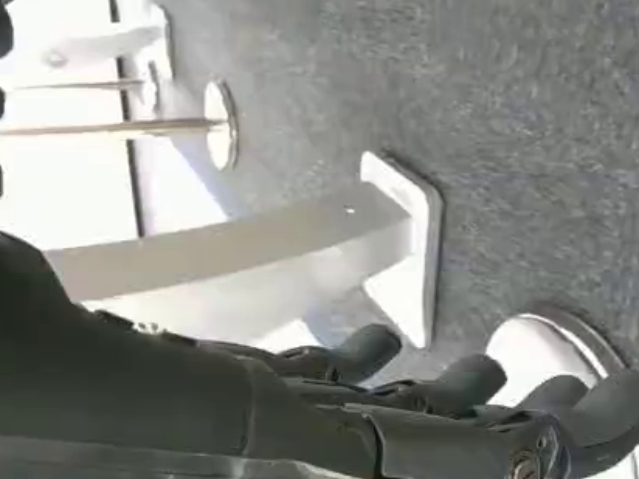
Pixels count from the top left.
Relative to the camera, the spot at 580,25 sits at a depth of 770 millimetres.
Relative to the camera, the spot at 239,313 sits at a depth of 1140 millimetres.
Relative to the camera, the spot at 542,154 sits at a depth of 880 millimetres.
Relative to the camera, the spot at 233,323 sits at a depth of 1143 millimetres.
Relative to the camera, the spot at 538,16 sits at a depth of 841 millimetres.
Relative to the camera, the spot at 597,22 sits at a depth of 744 millimetres.
